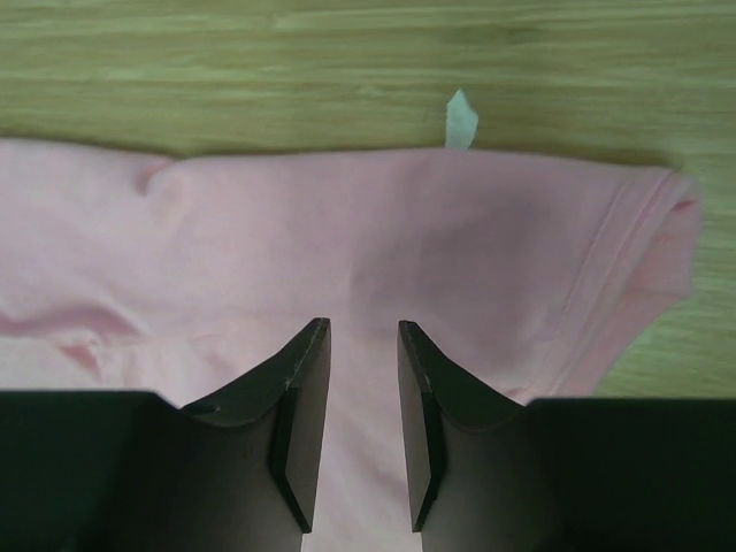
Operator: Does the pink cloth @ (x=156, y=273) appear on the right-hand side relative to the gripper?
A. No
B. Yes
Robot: A
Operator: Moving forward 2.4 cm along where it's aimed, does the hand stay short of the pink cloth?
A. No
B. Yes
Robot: B
